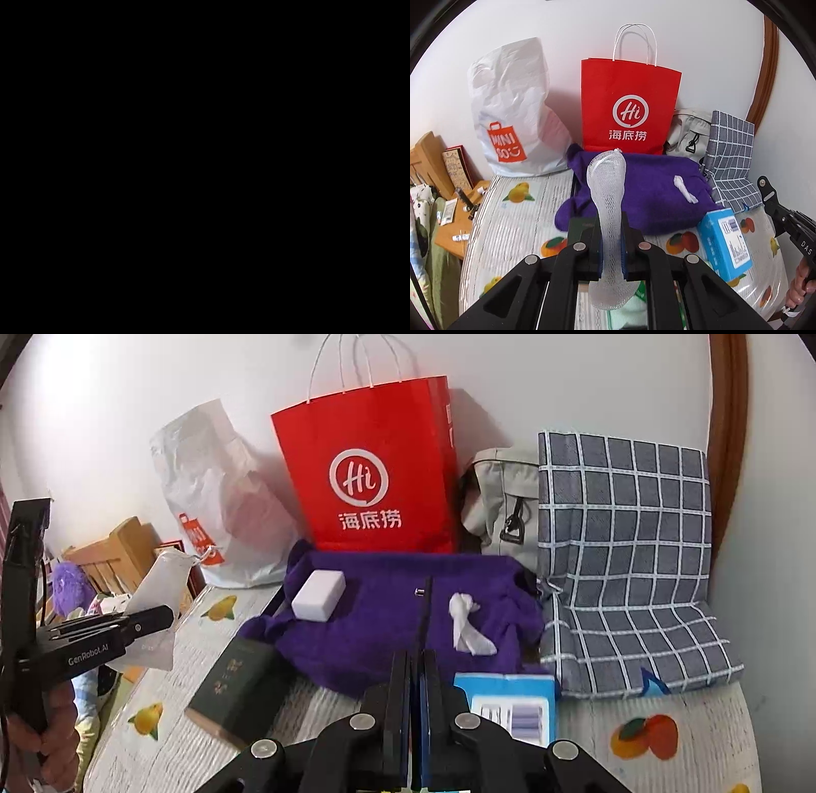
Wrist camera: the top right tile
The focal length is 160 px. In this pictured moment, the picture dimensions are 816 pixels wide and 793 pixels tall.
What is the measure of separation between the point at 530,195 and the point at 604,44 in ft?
1.42

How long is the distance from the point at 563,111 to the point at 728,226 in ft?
1.72

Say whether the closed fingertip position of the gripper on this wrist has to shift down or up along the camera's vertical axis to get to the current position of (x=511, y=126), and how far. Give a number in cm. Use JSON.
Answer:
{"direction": "up", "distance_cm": 12.9}

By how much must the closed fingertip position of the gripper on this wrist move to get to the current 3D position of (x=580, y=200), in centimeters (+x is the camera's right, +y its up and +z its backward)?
(-5.9, -1.4, -17.9)

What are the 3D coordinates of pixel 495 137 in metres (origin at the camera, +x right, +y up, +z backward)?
(-0.239, 0.082, -0.253)

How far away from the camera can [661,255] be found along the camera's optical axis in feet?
0.22

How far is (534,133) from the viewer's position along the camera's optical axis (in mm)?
266

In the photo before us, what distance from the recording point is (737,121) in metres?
0.34

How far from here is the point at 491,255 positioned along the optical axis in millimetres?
219

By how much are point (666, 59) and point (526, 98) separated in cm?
38.8

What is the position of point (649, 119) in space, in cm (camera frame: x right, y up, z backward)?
(9.5, 13.9, -35.5)

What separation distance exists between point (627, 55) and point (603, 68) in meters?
0.14

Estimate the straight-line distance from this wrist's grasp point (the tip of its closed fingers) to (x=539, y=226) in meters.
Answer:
0.22

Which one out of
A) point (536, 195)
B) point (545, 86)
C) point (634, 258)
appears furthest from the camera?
point (536, 195)

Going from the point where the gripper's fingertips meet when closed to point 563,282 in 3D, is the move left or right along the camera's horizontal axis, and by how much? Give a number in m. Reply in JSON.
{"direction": "left", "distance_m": 0.019}

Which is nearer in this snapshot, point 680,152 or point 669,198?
point 669,198

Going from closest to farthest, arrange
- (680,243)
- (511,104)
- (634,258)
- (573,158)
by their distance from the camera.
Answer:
1. (634,258)
2. (511,104)
3. (680,243)
4. (573,158)

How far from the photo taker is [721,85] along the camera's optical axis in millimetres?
385

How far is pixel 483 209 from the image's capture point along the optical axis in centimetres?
28.7

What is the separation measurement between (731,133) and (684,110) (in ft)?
0.53

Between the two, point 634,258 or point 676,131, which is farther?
point 676,131

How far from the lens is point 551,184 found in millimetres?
365

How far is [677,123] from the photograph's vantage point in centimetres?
40.8

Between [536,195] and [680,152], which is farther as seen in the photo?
[680,152]

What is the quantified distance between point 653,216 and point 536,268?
0.981 feet

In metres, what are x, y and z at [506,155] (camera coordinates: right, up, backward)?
(-0.229, 0.046, -0.288)

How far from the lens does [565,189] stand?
36.3cm
